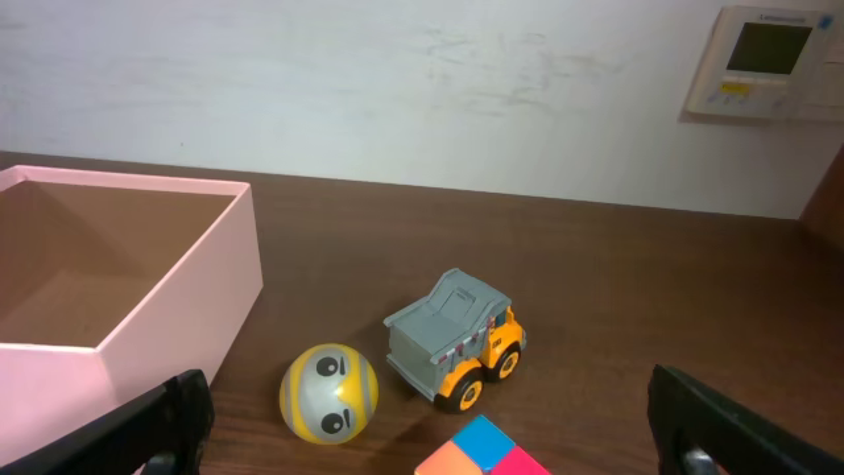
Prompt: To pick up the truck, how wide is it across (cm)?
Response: 8.5 cm

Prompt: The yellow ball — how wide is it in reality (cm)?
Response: 5.5 cm

